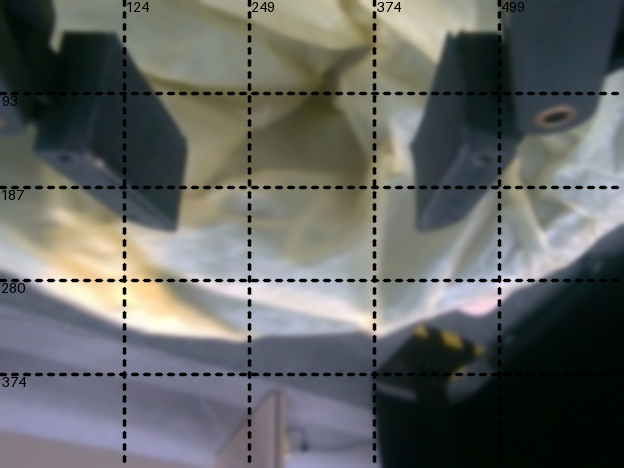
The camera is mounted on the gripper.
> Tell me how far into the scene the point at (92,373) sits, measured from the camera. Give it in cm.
158.6 centimeters
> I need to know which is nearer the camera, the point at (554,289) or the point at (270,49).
The point at (270,49)
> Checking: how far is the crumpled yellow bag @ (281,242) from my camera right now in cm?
15.7 centimeters
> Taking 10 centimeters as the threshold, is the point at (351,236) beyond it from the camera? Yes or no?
Yes
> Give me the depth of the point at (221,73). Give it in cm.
17.7 centimeters
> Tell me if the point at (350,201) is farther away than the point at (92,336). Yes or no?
No
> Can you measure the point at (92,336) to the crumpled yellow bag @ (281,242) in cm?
154.1 centimeters
